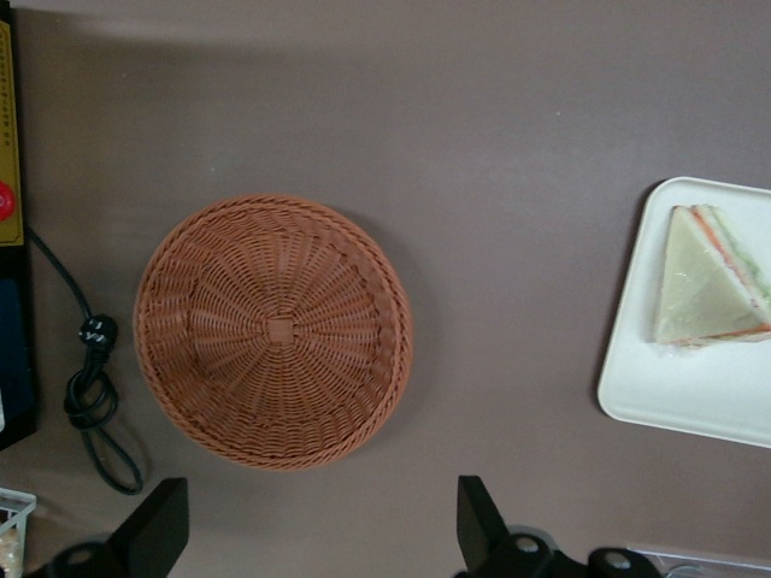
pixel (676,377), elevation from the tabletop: 0.0 inches.
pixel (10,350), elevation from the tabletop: 2.0 inches.
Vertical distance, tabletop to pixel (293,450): 1.7 inches.
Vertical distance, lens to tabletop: 20.3 inches.
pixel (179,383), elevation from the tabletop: 1.5 inches.
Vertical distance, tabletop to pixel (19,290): 0.8 inches.
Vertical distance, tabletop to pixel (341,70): 0.0 inches.
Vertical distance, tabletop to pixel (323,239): 0.6 inches.
